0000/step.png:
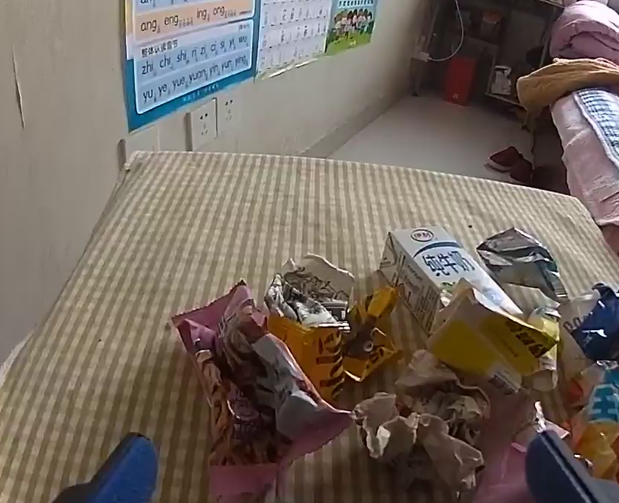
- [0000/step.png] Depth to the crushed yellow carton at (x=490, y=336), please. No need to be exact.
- 22 centimeters
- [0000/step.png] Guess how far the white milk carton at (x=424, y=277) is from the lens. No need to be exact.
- 31 centimeters
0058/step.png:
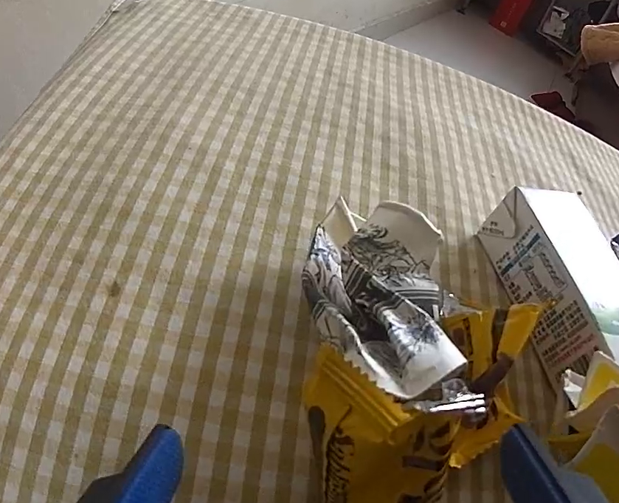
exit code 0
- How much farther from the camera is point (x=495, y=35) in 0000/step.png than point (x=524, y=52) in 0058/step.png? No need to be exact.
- 33 centimeters
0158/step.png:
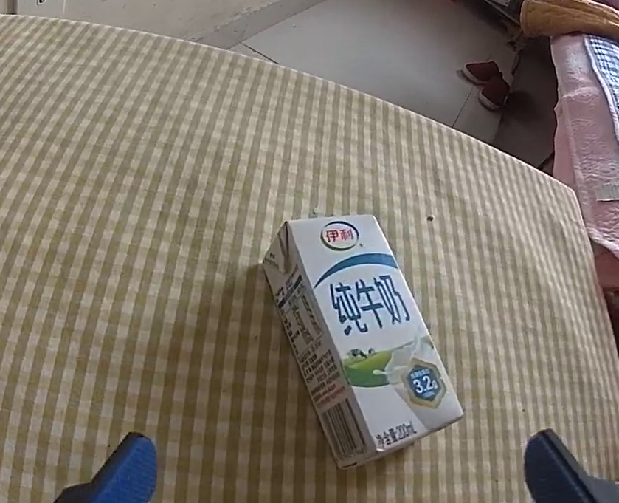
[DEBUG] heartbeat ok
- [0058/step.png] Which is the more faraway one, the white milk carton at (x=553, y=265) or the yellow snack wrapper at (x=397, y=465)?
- The white milk carton
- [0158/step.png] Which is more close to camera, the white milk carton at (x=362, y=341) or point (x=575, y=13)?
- The white milk carton at (x=362, y=341)
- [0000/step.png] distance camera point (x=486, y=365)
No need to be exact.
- 22 centimeters
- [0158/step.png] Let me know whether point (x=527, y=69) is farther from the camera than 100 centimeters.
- Yes
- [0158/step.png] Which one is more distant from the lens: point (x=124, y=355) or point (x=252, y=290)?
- Point (x=252, y=290)
